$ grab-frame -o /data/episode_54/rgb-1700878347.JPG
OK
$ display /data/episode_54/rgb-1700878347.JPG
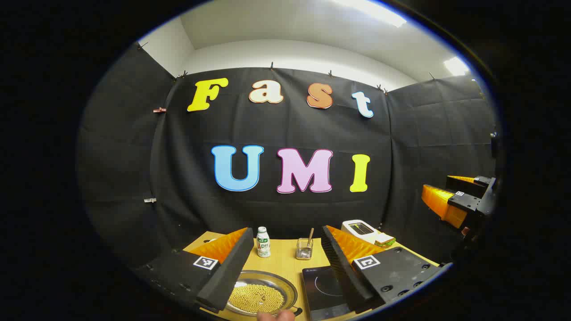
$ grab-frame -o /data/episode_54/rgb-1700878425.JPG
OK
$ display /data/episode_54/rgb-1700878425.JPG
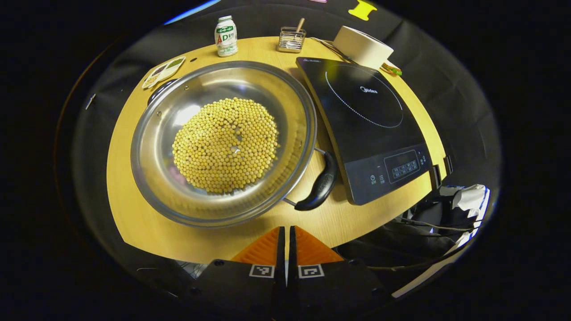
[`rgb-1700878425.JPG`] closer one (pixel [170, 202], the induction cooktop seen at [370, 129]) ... pixel [170, 202]
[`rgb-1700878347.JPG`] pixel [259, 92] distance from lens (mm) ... 870
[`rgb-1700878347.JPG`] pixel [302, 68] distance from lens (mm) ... 910
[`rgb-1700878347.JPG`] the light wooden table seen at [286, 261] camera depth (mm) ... 529
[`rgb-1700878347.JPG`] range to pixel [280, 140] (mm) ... 864
